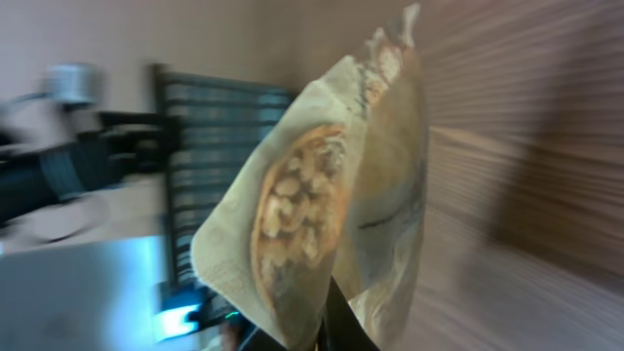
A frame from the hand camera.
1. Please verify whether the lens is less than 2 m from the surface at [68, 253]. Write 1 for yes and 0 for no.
0
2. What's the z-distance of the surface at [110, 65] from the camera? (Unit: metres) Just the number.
0.77
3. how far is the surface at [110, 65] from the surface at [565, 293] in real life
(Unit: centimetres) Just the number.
93
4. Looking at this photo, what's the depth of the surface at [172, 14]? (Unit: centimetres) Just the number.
83
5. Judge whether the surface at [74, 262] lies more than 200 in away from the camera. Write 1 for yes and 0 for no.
0
